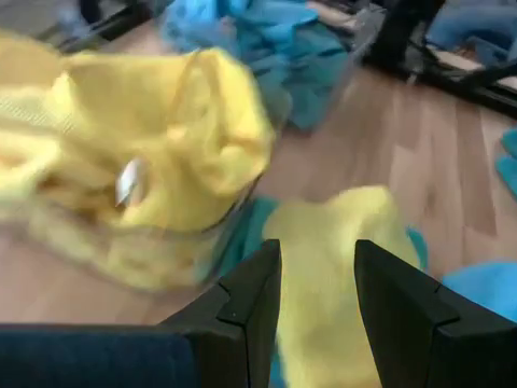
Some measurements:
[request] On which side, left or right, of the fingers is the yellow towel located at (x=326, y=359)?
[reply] right
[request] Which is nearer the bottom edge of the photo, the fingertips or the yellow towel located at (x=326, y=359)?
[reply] the yellow towel located at (x=326, y=359)
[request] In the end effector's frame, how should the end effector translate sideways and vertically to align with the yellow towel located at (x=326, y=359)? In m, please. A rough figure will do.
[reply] right: 0.01; down: 0.11
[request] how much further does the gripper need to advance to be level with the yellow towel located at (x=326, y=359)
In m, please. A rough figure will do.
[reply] 0.07
